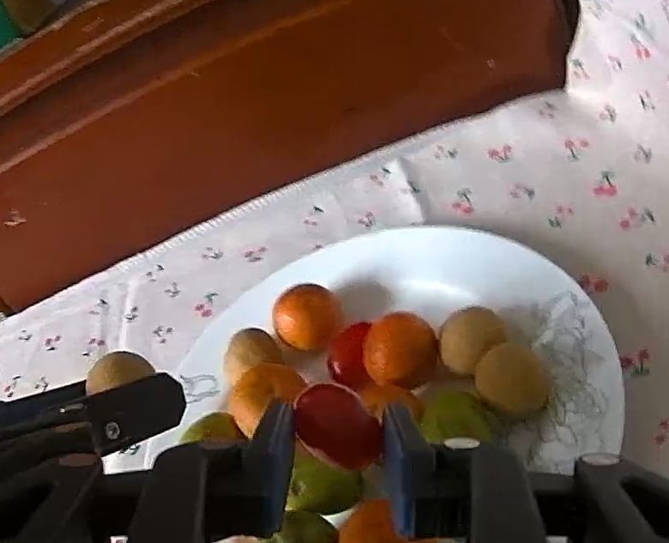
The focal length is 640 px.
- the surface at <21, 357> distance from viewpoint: 39 cm
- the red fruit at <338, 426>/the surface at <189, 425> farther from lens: the surface at <189, 425>
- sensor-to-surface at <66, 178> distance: 37 cm
